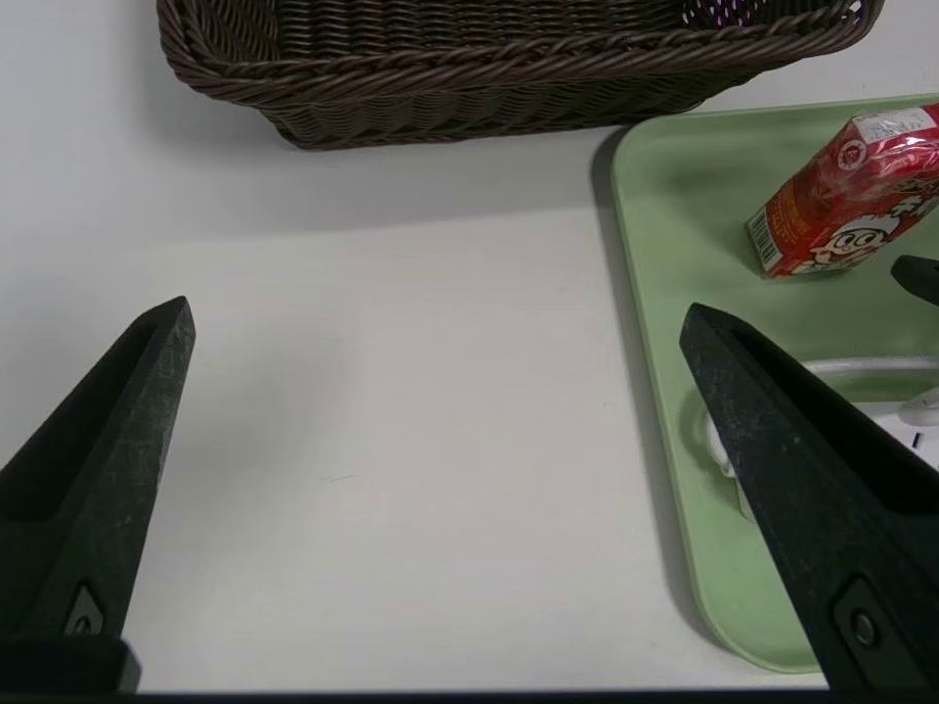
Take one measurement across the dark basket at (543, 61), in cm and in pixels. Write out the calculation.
Physical span ≈ 25.3 cm
Edges: (167, 58), (799, 58)
Span in the image = 799 − 167 = 632 px
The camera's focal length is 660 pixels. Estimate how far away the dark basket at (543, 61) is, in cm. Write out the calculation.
Depth = focal length × physical span ÷ span in the image = 660 × 25.3 ÷ 632 = 26.4 cm
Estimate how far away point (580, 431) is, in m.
0.311
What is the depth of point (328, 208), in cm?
35.3
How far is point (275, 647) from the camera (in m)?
0.286
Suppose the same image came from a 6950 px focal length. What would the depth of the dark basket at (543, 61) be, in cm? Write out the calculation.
Depth = focal length × physical span ÷ span in the image = 6950 × 25.3 ÷ 632 = 278.2 cm
